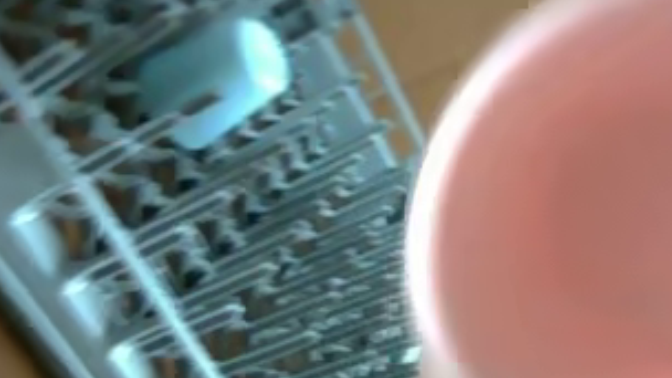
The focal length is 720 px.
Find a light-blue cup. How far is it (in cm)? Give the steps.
Position in the image: (213, 78)
Edges: (154, 114), (282, 43)
Size in pixels = sqrt((282 - 154)^2 + (114 - 43)^2) = 146 px
True size ≈ 10.4 cm
Distance = focal length * true size / size in pixels = 720 * 10.4 / 146 = 51.3 cm
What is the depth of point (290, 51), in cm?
75.0
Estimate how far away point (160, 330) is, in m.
0.35
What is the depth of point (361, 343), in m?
0.68
